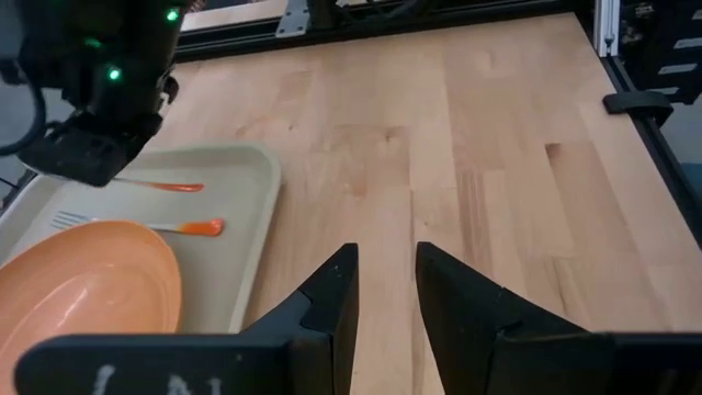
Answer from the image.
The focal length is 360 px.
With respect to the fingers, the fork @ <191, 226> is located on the left.
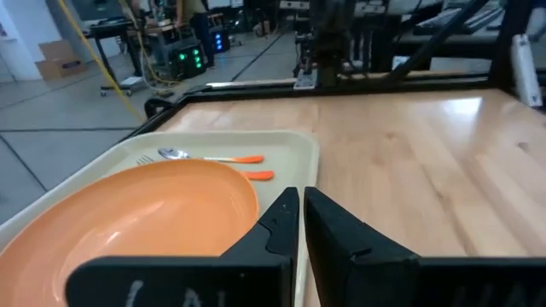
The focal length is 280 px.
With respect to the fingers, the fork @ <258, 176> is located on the left.
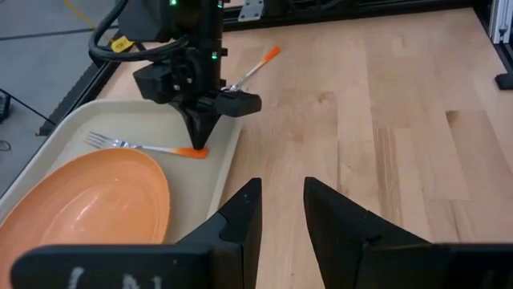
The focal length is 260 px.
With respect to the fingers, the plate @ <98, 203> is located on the left.
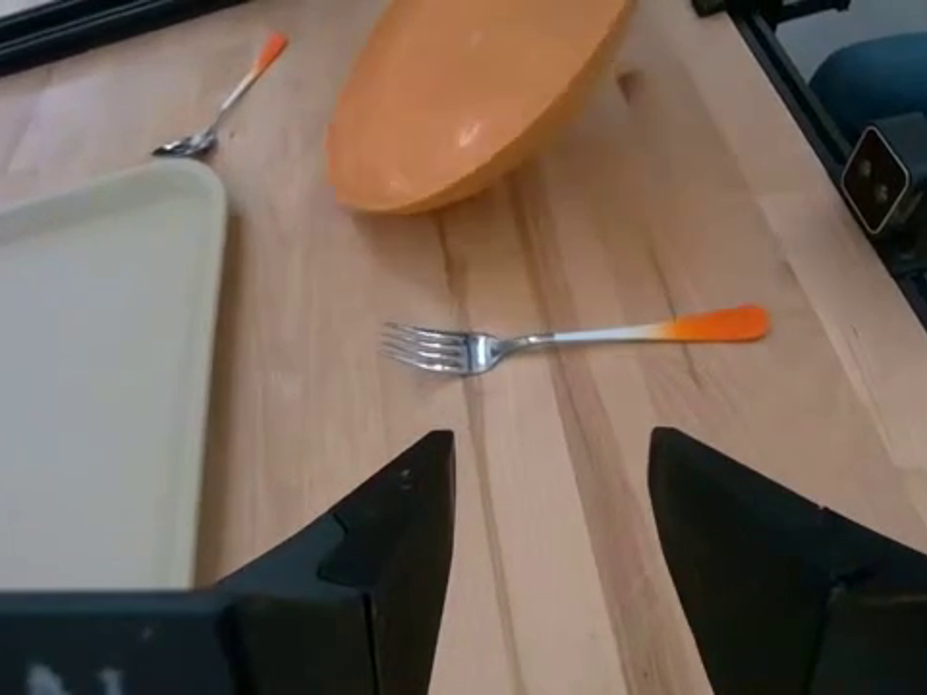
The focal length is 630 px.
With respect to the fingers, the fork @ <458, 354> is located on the left.
